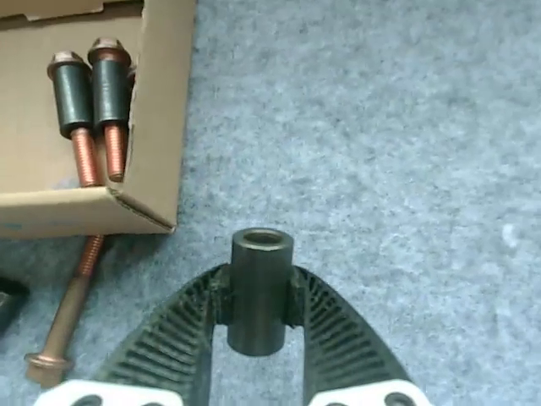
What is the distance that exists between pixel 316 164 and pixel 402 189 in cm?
4.0

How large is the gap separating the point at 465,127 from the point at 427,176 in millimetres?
28

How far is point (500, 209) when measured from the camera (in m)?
0.16

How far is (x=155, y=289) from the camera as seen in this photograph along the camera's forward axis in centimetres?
17.8

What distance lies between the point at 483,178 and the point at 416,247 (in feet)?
0.14

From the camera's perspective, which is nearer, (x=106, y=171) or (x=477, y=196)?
(x=477, y=196)

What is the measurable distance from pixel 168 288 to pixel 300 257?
63 millimetres

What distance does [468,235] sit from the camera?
160 mm

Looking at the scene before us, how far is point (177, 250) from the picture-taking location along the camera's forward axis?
18.0 cm

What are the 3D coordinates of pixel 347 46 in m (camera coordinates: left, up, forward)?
(-0.033, 0.079, 0.191)

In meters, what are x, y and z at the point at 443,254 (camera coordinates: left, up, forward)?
(-0.068, -0.021, 0.160)

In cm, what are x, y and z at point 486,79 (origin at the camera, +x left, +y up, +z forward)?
(-9.4, 5.6, 17.5)

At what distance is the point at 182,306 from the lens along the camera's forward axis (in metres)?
0.10

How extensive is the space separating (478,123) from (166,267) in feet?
0.51

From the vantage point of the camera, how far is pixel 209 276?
0.12m

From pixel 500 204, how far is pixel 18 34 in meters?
0.28

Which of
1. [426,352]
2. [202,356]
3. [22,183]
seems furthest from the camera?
[22,183]

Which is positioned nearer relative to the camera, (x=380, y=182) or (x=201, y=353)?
(x=201, y=353)

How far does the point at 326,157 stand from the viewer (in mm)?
179

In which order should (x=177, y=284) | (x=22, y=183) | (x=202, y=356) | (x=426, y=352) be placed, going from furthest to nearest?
(x=22, y=183) > (x=177, y=284) > (x=426, y=352) > (x=202, y=356)

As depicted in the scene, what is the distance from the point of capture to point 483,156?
167 millimetres

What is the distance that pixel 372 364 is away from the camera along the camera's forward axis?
8.3 centimetres

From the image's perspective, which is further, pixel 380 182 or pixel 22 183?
pixel 22 183
